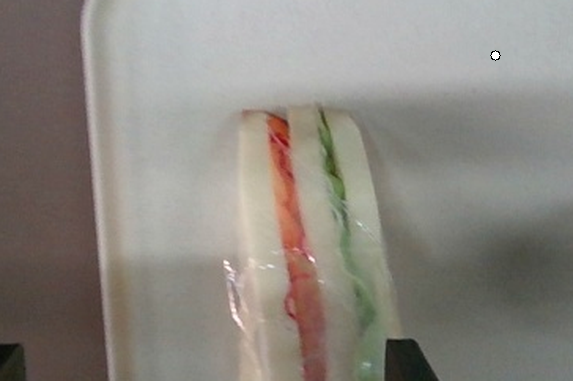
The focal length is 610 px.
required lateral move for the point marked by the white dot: right
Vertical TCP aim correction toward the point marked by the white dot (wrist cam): up
